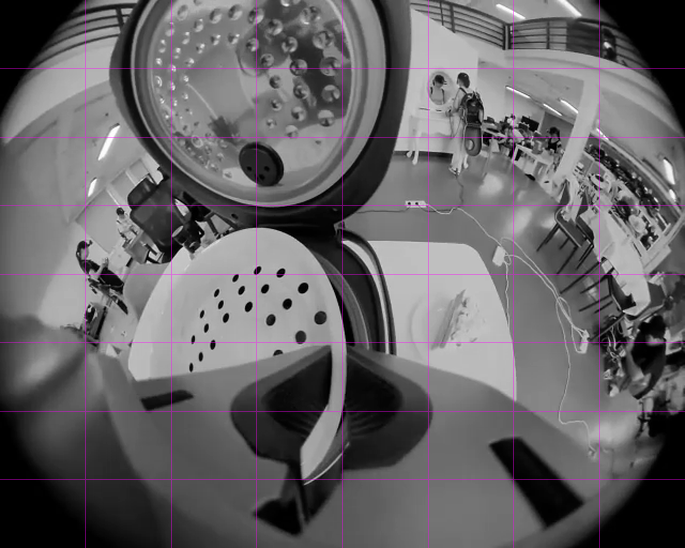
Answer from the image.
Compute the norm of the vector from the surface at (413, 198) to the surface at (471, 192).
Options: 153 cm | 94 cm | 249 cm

94 cm

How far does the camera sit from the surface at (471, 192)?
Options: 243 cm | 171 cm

171 cm

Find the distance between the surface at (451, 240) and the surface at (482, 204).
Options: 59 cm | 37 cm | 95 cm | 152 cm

95 cm

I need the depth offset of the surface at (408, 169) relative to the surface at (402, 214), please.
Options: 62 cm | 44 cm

62 cm

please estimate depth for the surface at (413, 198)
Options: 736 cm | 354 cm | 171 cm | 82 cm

171 cm

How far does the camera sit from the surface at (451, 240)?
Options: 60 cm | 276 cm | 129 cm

129 cm

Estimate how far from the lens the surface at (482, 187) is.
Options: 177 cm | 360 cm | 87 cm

177 cm

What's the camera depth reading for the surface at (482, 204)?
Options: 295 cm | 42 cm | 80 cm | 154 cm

154 cm

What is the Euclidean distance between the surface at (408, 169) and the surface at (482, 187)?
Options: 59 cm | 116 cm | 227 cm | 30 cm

116 cm

